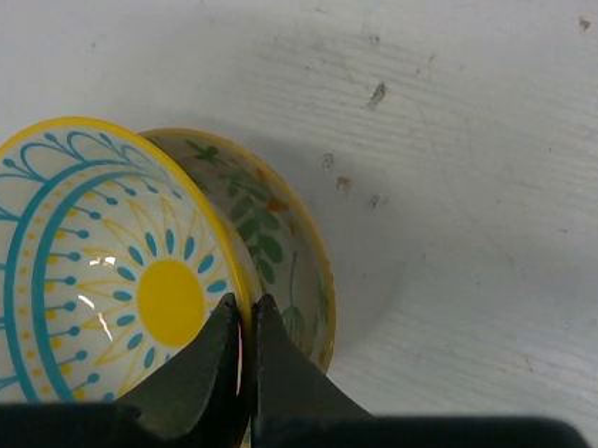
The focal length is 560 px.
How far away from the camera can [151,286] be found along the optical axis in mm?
206

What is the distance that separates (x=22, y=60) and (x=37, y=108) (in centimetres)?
2.6

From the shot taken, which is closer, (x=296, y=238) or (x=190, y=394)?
(x=190, y=394)

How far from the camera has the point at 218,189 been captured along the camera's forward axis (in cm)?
17.9

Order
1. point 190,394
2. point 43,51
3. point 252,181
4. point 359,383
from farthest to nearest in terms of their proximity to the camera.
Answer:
point 43,51
point 359,383
point 252,181
point 190,394

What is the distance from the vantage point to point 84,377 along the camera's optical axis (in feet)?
0.641

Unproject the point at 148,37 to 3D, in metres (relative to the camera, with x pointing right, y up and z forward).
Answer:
(-0.068, 0.084, 0.250)

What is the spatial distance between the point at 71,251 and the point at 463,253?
146 mm

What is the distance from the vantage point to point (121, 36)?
0.839 ft

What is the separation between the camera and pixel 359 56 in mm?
217

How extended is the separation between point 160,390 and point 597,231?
16.5 cm

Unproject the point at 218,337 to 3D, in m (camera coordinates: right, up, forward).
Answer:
(-0.018, -0.025, 0.121)

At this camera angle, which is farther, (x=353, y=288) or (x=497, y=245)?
(x=353, y=288)

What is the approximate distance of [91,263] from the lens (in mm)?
202

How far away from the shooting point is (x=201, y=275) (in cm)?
20.3

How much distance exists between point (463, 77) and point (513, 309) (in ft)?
0.285

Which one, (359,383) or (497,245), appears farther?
(359,383)

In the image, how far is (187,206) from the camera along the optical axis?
0.640 feet

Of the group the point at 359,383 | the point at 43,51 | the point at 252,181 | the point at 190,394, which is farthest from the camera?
the point at 43,51

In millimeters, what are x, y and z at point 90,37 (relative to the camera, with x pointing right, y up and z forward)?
(-99, 89, 262)

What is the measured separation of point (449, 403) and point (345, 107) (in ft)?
0.407

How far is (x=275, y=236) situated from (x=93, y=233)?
69mm

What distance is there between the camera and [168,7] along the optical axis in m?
0.245
